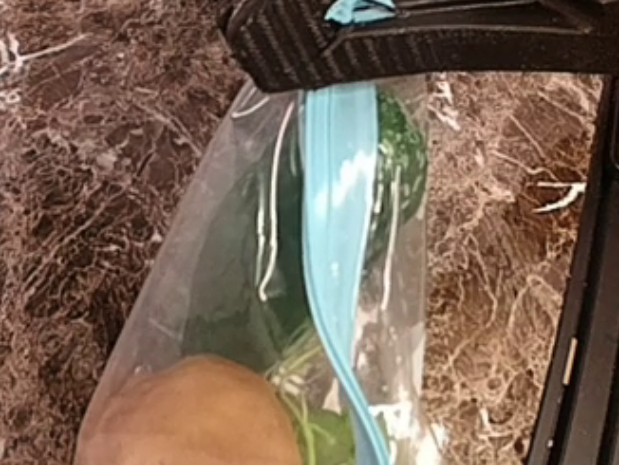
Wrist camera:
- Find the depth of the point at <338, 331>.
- about 100 mm
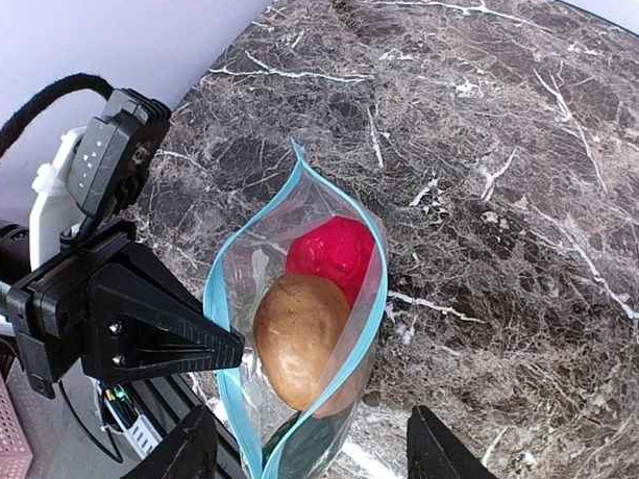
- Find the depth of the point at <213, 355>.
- about 162 mm
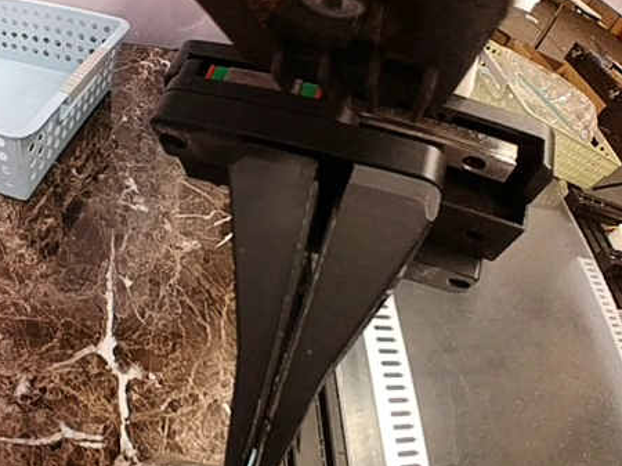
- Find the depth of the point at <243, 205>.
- about 101 mm
